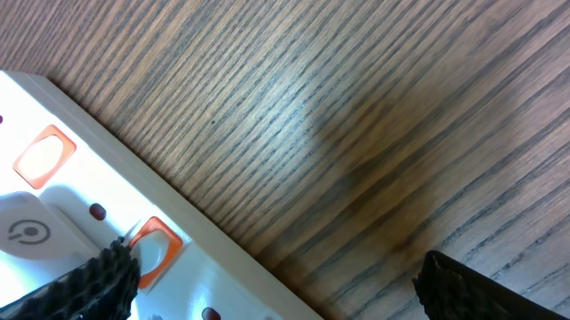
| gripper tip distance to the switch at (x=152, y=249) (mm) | 46 |
